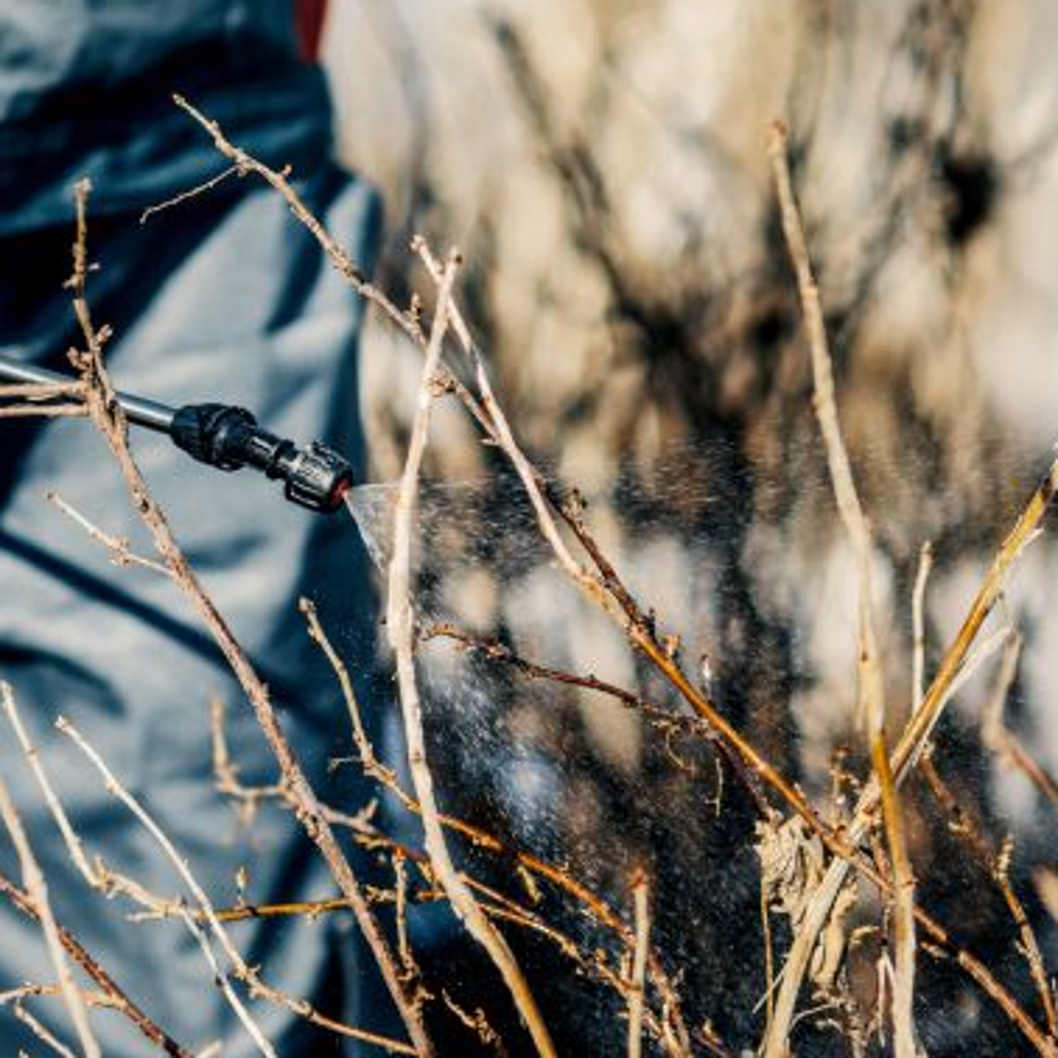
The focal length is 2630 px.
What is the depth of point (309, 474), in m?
0.86
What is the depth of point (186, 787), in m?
1.12
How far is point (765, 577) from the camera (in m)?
0.78
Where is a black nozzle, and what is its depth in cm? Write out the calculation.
Position in the image: (261, 454)
Opposite edges: (174, 415), (348, 491)
Span in pixels = √((348 - 174)² + (491 - 415)²) = 190 px
True span ≈ 6.3 cm
Distance = focal length · true span / span in pixels = 2630 · 6.3 / 190 = 87.2 cm
